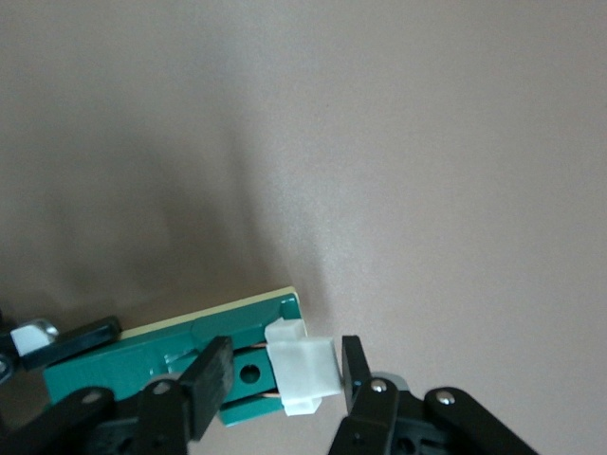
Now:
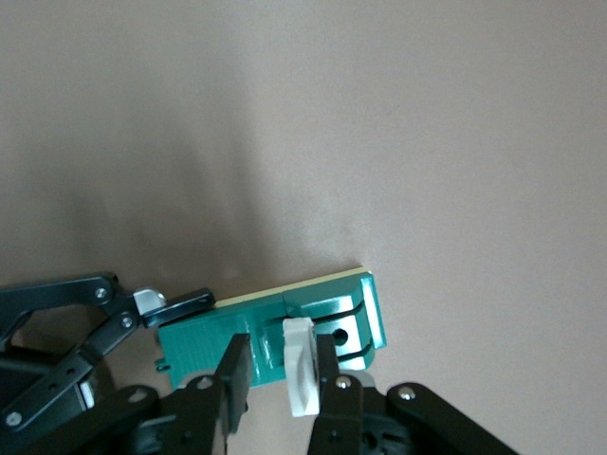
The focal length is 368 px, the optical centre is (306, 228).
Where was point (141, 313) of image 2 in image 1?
[22, 353]
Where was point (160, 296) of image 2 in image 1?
[51, 330]
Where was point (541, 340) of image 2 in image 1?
[491, 356]
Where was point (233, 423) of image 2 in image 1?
on the gripper
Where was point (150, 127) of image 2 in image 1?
[38, 135]
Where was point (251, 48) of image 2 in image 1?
[155, 42]
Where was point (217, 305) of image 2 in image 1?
[123, 336]
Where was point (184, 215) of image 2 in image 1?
[84, 235]
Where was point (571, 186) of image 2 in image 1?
[520, 189]
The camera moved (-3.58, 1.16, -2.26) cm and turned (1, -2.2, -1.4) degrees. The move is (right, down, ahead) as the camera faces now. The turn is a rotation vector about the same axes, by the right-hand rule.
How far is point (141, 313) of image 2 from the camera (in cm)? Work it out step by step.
In image 1: (22, 353)
Lens distortion: small
Without the rotation = (22, 353) rotated by (-1, 2.2, 1.4) degrees = (39, 350)
Disparity in x = 39 - 141 = -102 px
Pixels from centre = 39 - 306 = -267 px
Depth = (focal length * move right - pixels from centre * move ahead) / disparity = (368 * (-3.58) - (-267) * (-2.26)) / (-102) = (-1317.44 - 603.42) / (-102) = -1920.86 / (-102) = 18.8 cm
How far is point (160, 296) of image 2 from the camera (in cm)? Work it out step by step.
In image 1: (51, 330)
Lens distortion: small
Without the rotation = (51, 330) rotated by (-1, 2.2, 1.4) degrees = (68, 328)
Disparity in x = 68 - 160 = -92 px
Pixels from centre = 68 - 306 = -238 px
Depth = (focal length * move right - pixels from centre * move ahead) / disparity = (368 * (-3.58) - (-238) * (-2.26)) / (-92) = (-1317.44 - 537.88) / (-92) = -1855.32 / (-92) = 20.2 cm
